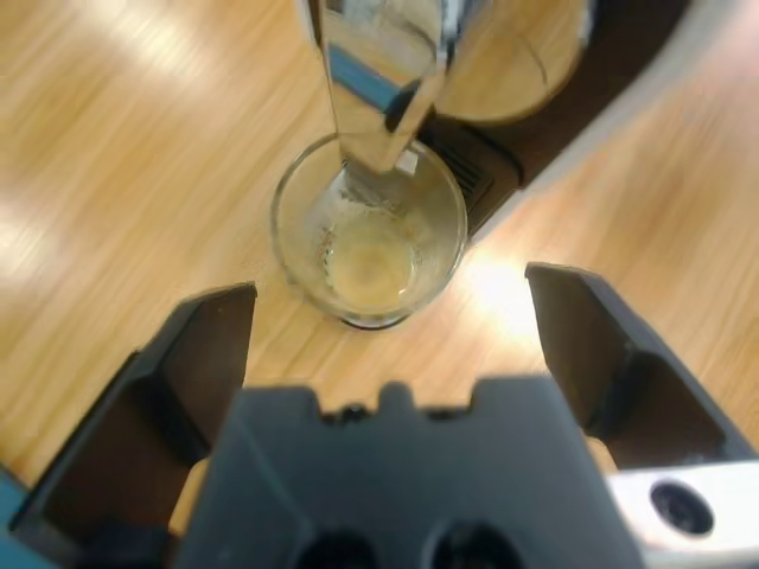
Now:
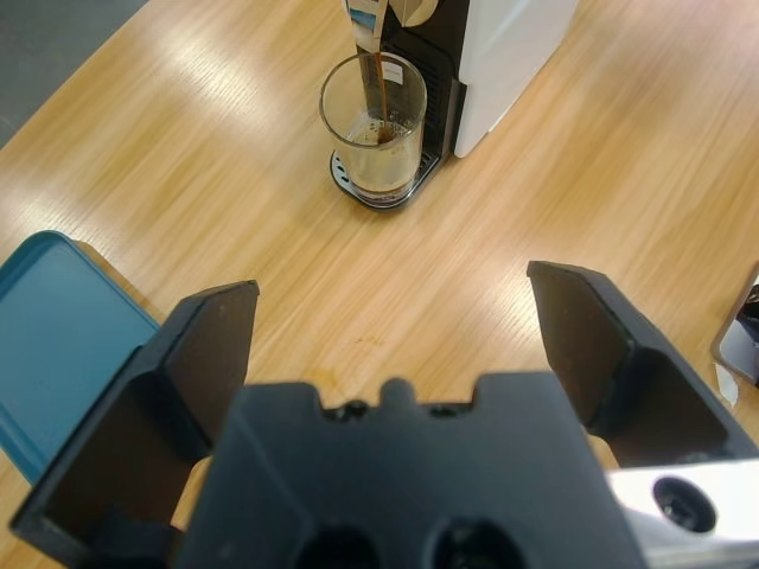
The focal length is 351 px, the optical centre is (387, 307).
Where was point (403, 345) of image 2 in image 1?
hidden
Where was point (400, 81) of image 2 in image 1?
[411, 169]
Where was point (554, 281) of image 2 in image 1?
on the gripper
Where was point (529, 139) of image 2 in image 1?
[567, 208]
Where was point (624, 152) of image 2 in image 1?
[685, 229]
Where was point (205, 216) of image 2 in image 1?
[96, 327]
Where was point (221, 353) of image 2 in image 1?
on the gripper
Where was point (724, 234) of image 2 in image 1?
out of view
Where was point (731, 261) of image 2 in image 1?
out of view
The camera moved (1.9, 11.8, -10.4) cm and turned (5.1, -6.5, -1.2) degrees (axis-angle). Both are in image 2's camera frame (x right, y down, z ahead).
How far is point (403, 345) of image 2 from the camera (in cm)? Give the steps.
Match in image 1: hidden, so can't triangulate
Estimated depth ≈ 31.1 cm
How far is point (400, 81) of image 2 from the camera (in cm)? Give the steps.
Match in image 1: (411, 169)
Lens distortion: small
Corrected for the turn = (411, 169) rotated by (-5.1, 6.5, 1.2) degrees = (453, 203)
Parallax in y = 203 − 81 = 122 px
Pixels from centre = 203 − 307 = -104 px
Depth = (focal length × move down − pixels from centre × move ahead) ÷ parallax = (351 × 11.8 − (-104) × (-10.4)) ÷ 122 = (4141.8 − 1081.6) ÷ 122 = 3060.2 ÷ 122 = 25.1 cm
